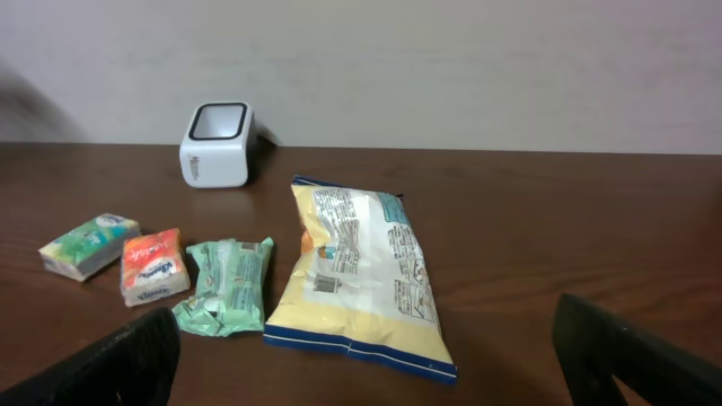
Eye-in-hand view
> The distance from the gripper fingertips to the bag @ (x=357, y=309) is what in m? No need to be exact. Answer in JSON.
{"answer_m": 0.15}
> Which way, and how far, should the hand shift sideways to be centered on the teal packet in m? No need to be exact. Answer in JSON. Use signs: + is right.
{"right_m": -0.10}
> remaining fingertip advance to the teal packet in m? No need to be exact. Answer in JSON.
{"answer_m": 0.14}
